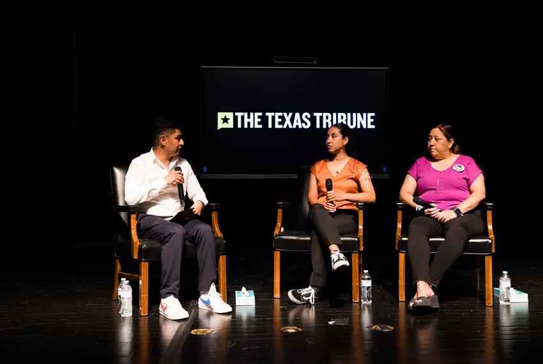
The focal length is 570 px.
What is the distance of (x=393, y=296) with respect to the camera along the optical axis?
3955mm

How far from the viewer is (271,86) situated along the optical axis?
6434mm

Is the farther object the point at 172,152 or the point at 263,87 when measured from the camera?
the point at 263,87

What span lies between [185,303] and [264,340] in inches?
38.3

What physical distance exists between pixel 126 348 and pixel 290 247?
1.45 m

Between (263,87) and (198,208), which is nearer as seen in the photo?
(198,208)

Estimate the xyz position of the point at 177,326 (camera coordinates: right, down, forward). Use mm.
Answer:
(-527, 806, 3176)

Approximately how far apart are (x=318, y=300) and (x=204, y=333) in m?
1.07

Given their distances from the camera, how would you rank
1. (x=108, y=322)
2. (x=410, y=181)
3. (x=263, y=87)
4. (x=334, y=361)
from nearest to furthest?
(x=334, y=361) → (x=108, y=322) → (x=410, y=181) → (x=263, y=87)

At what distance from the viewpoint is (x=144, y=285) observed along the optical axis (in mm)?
3416

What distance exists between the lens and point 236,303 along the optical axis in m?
3.67

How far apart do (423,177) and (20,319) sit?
9.09 feet

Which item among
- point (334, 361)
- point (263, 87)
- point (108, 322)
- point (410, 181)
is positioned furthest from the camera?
point (263, 87)

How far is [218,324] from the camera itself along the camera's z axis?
3.21 metres

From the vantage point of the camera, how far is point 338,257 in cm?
358

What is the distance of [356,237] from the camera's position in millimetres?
3795

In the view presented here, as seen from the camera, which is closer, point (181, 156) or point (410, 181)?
point (410, 181)

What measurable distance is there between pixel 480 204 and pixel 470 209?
214 mm

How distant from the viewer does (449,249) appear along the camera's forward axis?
3605mm

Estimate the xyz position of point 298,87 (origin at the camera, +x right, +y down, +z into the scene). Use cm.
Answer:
(30, -107, 645)

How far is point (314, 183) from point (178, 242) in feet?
3.89

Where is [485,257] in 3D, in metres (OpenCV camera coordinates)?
(1.41, 0.50, 3.73)

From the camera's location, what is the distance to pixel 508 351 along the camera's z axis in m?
2.69
